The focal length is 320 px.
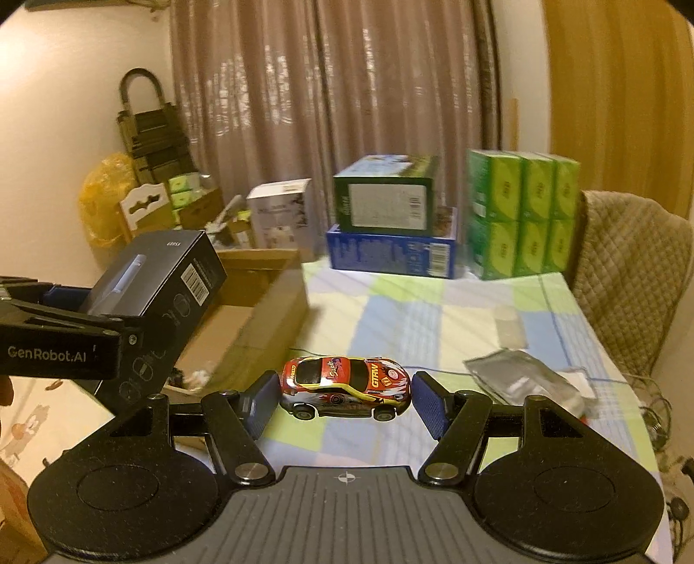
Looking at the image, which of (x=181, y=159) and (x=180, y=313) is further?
(x=181, y=159)

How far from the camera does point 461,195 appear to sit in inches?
58.80

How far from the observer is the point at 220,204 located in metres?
1.484

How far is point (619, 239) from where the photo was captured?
58.4cm

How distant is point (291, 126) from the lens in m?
1.563

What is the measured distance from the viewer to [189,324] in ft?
0.611

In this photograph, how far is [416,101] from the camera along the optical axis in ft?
4.358

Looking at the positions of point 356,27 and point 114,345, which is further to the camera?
point 356,27

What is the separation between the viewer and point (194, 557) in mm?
33

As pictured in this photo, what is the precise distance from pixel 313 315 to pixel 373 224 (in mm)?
226

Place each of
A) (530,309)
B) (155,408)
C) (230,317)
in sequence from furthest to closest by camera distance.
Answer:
(230,317) → (530,309) → (155,408)

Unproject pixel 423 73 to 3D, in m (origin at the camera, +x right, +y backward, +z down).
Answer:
(0.363, -1.226, -1.072)

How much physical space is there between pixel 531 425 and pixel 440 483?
0.032 m

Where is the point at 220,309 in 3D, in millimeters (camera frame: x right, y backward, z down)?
(-264, -643, 19)

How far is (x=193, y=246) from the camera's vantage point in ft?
0.621

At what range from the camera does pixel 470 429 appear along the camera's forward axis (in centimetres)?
7.2

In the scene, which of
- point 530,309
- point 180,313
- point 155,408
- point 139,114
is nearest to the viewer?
point 155,408

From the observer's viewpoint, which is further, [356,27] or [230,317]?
[356,27]

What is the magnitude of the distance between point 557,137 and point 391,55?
1.080 meters

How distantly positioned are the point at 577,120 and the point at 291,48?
4.779ft

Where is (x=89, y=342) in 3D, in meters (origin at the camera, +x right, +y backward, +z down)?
(-0.097, -0.093, 0.016)

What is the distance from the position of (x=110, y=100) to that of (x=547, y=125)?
208.4 cm

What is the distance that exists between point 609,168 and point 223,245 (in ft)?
4.666
